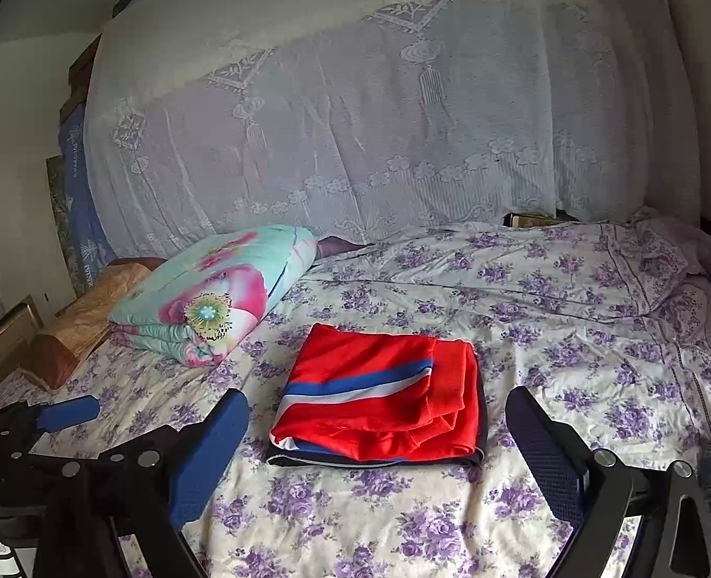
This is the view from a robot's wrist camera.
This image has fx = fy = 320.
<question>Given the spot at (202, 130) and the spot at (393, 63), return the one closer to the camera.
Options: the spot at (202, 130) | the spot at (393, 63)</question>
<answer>the spot at (393, 63)</answer>
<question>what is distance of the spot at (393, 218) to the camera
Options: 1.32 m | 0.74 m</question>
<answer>0.74 m</answer>
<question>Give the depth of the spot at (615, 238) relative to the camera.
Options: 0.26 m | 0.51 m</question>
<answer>0.51 m</answer>
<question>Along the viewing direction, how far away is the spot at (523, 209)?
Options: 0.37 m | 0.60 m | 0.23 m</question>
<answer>0.60 m</answer>
